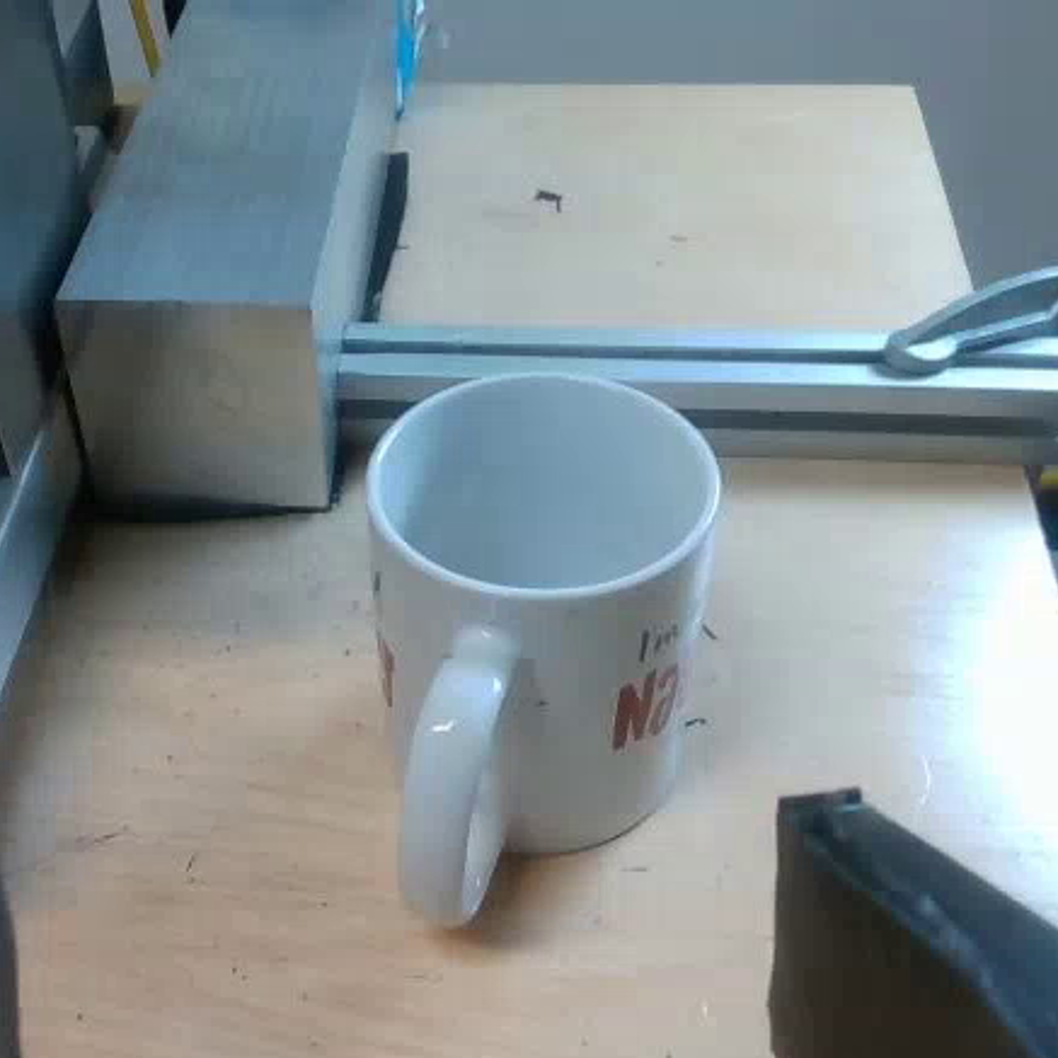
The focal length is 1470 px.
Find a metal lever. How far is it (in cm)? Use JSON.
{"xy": [996, 315], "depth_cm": 46.3}
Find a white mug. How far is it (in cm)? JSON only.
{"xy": [543, 633], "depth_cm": 31.9}
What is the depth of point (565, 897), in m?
0.370
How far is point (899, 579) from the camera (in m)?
0.443
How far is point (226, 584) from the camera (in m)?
0.457
